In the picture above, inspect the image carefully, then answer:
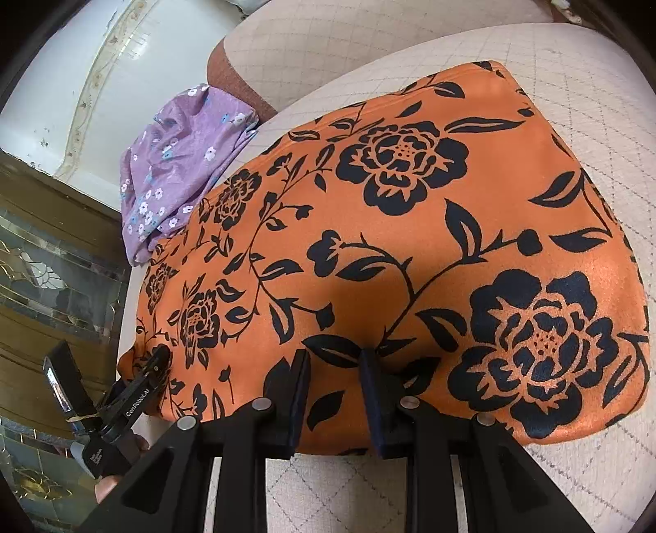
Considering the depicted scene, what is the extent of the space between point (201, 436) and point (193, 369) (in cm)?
14.2

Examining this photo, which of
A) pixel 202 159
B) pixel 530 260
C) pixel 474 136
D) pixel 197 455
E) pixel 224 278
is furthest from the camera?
pixel 202 159

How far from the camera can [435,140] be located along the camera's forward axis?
11.8cm

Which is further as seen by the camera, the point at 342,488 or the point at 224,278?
the point at 224,278

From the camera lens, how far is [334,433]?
0.11 m

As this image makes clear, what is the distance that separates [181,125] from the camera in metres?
0.35

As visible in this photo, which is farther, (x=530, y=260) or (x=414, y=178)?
(x=414, y=178)

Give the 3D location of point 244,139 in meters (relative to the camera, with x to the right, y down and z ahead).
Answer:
(-0.150, -0.257, 0.360)

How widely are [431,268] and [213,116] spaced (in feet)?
1.60

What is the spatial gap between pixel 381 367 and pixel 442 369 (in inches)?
1.03

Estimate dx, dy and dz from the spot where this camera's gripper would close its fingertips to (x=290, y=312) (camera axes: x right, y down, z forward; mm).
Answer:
(-25, -23, 12)

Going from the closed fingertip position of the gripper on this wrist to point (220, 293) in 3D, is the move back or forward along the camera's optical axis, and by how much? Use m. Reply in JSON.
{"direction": "forward", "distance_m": 0.063}

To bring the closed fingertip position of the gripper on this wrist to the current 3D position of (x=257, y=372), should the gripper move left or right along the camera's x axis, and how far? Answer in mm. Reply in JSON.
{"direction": "left", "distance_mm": 46}

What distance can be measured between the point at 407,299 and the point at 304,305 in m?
0.06

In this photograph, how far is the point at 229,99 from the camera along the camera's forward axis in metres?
0.33

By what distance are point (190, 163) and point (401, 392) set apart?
0.47 meters

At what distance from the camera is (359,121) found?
161 mm

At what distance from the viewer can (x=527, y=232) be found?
0.08m

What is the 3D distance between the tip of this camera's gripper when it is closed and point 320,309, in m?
0.03

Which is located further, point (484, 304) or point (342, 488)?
point (342, 488)

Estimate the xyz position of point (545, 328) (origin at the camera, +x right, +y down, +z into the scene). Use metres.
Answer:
(0.084, 0.016, 0.072)

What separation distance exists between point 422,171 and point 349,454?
0.15 m

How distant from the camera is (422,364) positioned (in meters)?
0.10

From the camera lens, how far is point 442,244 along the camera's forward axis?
10.4 cm

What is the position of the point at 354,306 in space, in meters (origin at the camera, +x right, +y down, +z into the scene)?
(0.011, 0.008, 0.123)

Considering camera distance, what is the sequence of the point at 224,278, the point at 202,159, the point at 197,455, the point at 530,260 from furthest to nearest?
the point at 202,159 > the point at 224,278 > the point at 530,260 > the point at 197,455

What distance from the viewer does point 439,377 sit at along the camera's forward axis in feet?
0.31
